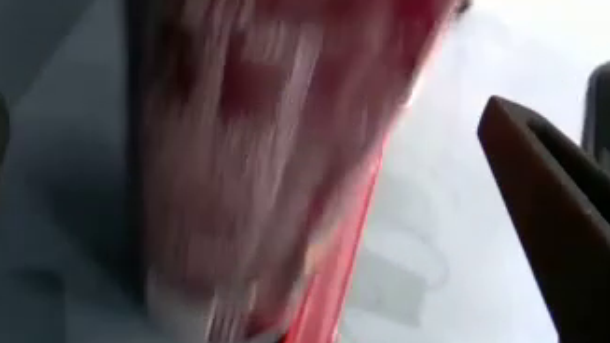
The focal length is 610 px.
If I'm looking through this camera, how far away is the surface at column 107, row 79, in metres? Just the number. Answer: 0.284
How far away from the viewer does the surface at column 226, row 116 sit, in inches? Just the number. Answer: 5.2
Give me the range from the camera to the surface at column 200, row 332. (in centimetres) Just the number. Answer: 21.3
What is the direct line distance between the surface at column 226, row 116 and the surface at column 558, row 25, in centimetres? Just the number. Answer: 191.1
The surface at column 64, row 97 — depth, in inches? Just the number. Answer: 10.7
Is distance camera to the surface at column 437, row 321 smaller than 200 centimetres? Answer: Yep
